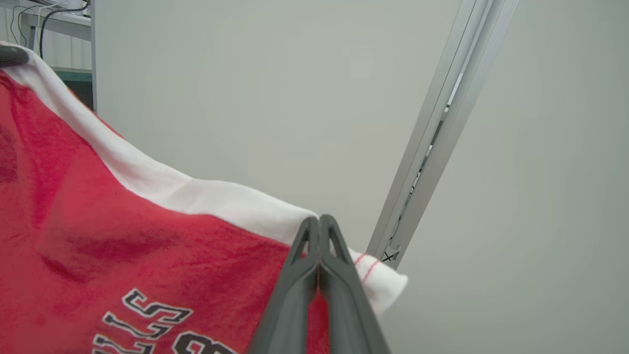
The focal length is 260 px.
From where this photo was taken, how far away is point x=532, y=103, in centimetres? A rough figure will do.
~37 cm
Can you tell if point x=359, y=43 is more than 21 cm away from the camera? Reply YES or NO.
YES
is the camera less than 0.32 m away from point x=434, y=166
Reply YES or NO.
NO
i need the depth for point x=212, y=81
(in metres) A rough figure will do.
~0.61 m
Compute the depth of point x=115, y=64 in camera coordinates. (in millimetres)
~740 mm
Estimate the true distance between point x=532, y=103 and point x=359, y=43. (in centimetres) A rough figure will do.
~28 cm
